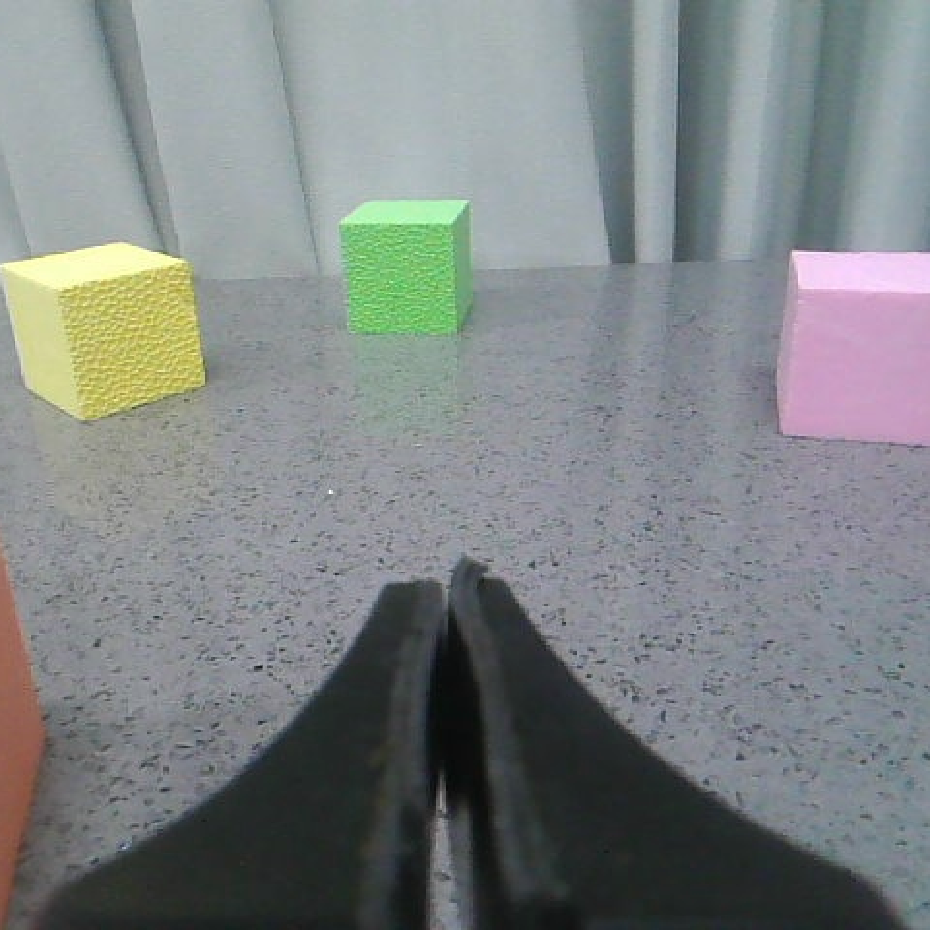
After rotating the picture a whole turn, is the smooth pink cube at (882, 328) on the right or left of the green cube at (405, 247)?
Right
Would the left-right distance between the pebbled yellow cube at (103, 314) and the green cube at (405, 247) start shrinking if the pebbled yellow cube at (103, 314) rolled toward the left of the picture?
No
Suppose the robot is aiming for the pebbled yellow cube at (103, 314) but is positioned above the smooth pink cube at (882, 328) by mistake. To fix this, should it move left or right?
Left
